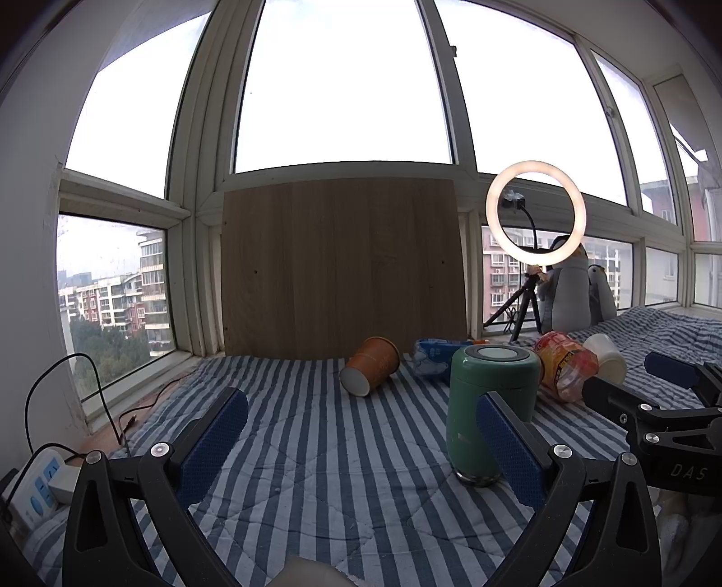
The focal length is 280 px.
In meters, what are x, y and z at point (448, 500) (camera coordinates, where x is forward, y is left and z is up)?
(0.183, -0.072, -0.161)

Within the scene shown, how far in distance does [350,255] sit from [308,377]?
0.884 feet

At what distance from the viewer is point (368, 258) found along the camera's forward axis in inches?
23.07

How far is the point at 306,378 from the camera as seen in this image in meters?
0.462

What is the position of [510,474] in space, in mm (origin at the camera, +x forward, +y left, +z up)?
(73, -50, -57)

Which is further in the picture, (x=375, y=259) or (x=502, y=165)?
(x=502, y=165)

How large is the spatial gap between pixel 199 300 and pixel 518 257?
0.799 meters

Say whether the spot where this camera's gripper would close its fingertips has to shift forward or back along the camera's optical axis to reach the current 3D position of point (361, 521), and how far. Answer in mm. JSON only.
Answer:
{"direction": "forward", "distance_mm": 39}

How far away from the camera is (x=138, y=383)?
38.8cm

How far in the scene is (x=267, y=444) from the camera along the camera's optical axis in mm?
273

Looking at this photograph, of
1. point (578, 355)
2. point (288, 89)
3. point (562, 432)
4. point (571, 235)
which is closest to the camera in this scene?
point (562, 432)

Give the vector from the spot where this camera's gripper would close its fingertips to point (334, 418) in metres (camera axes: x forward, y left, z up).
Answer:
(0.205, 0.035, -0.106)

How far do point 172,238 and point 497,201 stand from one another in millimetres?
797

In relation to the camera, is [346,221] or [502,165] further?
[502,165]

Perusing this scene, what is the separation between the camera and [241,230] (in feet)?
1.875

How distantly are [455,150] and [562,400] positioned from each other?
63.5 centimetres

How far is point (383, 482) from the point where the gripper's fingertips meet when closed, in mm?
150

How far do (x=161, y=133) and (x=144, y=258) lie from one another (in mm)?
337

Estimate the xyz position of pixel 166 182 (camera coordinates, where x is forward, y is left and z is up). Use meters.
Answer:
(0.520, 0.495, 0.318)

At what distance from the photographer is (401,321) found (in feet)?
1.941

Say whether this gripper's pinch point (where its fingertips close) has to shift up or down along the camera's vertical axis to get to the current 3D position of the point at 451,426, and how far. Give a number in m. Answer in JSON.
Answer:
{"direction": "down", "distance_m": 0.062}

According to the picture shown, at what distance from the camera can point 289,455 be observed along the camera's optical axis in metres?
0.254

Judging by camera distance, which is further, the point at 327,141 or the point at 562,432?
the point at 327,141

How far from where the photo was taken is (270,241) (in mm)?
575

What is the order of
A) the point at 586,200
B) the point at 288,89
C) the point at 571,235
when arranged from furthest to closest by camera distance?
the point at 586,200, the point at 288,89, the point at 571,235

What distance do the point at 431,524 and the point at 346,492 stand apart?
79 mm

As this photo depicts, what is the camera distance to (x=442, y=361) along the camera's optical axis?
1.358 feet
